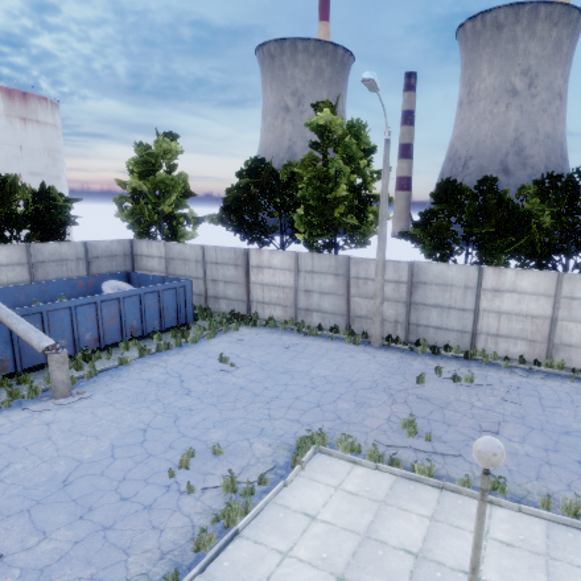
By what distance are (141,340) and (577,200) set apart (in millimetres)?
20110

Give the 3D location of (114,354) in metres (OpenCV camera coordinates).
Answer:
(-6.74, 2.55, 17.28)

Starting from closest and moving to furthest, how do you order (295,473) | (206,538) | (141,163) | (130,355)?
(206,538) → (295,473) → (130,355) → (141,163)

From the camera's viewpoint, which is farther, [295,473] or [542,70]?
[542,70]

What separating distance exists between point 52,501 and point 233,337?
443 inches

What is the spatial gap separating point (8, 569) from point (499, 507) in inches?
340

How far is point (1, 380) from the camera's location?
554 inches

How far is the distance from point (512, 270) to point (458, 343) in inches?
150

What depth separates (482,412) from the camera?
38.8 ft

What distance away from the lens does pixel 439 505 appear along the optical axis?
26.3ft

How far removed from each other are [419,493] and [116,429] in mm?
7749

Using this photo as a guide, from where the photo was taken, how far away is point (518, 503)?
792 cm

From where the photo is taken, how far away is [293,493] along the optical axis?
8.57 m

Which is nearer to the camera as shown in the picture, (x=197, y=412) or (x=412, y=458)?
(x=412, y=458)

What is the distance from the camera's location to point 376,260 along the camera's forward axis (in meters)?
17.4

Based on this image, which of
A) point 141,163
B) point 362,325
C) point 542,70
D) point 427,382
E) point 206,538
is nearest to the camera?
point 206,538

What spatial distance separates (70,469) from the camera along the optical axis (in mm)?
9700

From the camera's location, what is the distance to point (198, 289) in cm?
2463

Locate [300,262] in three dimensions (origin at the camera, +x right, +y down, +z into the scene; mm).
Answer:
(588, -1347, 20913)

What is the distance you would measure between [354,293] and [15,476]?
13.8 m

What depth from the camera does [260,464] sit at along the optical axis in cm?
963

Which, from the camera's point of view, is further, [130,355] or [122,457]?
[130,355]

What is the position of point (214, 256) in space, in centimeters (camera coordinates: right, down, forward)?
(-395, -175, 2353)
